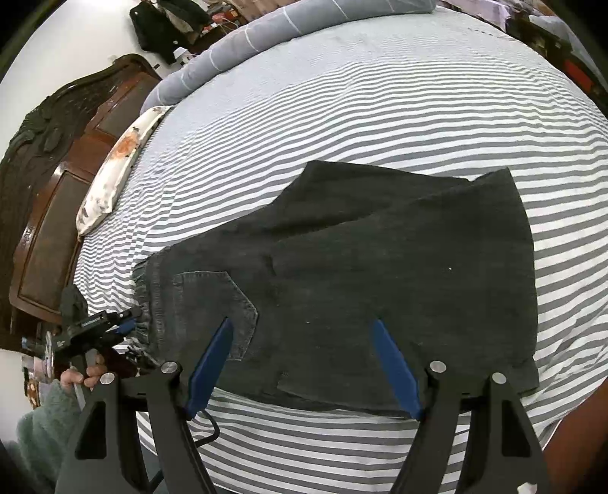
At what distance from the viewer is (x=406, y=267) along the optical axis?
0.20 m

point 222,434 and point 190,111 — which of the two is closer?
point 222,434

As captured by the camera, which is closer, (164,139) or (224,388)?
(224,388)

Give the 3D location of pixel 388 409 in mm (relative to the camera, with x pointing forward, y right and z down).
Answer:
(163, 75, 132)

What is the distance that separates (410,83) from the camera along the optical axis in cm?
28.0

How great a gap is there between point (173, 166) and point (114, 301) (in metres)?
0.35

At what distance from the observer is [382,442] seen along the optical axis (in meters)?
0.14

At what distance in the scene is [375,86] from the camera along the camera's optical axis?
0.31 meters

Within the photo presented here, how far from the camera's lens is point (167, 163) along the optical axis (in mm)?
510

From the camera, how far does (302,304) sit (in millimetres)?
229

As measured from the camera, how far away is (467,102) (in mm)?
223

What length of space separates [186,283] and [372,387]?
268 mm

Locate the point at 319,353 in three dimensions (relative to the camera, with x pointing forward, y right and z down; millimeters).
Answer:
(213, 16, 91)

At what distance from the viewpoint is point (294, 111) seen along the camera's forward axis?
35.6cm

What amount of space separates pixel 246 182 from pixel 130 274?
12.38 inches

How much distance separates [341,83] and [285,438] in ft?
1.79

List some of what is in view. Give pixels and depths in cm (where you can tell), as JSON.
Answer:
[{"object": "back pocket", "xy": [224, 300], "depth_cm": 26.7}, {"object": "floral pillow", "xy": [113, 167], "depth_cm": 60.9}, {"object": "grey bolster", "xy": [288, 27]}, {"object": "grey-and-white striped bedsheet", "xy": [380, 113], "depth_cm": 27.3}]

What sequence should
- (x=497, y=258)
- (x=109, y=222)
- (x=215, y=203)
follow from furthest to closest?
(x=109, y=222) > (x=215, y=203) > (x=497, y=258)
